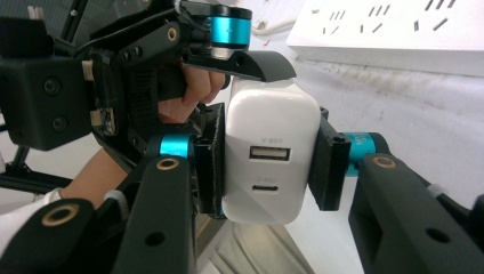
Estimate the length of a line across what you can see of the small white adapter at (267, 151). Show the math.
Real size ≈ 2.7 cm
Edge pixels: (225, 149), (311, 154)
Size in pixels = √((311 − 225)² + (154 − 149)²) = 86 px
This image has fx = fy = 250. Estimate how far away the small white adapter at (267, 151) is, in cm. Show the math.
Distance = focal length × real size ÷ size in pixels = 250 × 2.7 ÷ 86 = 7.8 cm
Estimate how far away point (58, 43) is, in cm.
12.8
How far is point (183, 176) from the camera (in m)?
0.07
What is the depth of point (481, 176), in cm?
13.0
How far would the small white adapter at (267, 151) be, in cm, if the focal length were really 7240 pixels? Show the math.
Distance = focal length × real size ÷ size in pixels = 7240 × 2.7 ÷ 86 = 227.3 cm
